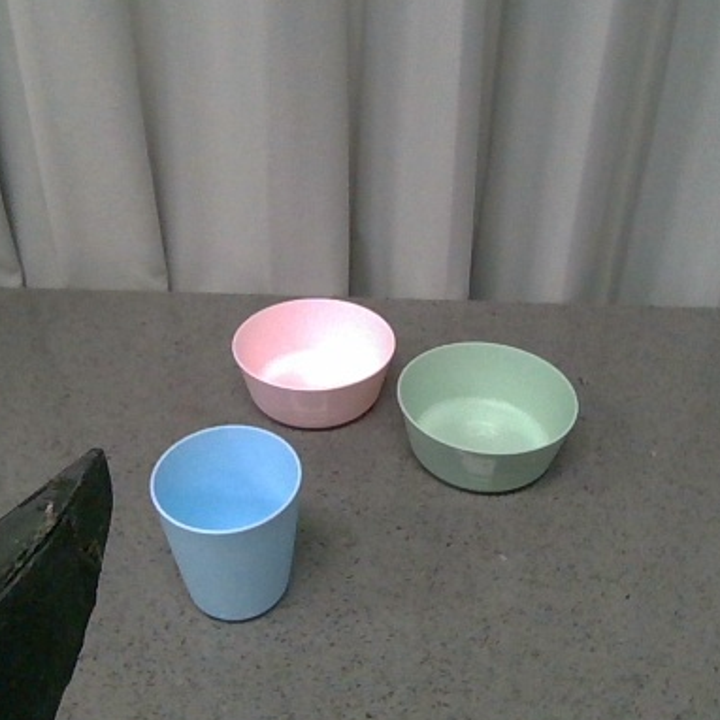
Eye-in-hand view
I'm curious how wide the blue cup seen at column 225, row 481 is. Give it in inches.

2.6 in

